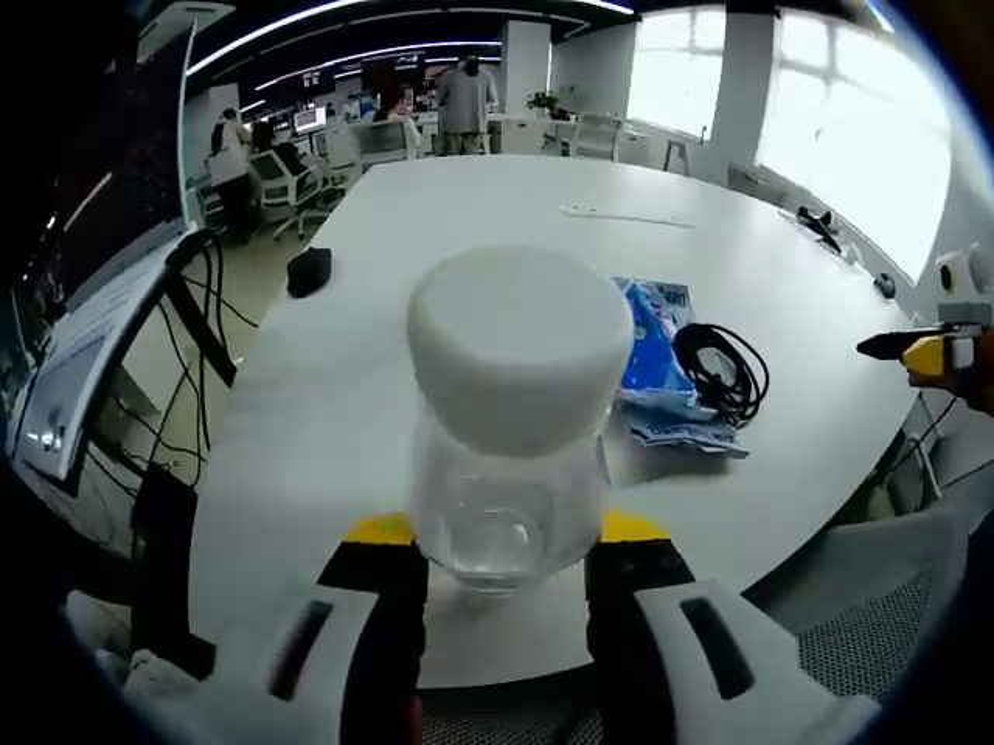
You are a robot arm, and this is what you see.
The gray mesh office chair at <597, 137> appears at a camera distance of 252.3 cm.
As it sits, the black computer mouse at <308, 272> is 3.3 cm tall.
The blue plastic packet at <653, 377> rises 5.0 cm from the work surface.
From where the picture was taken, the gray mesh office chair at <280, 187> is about 183.7 cm away.
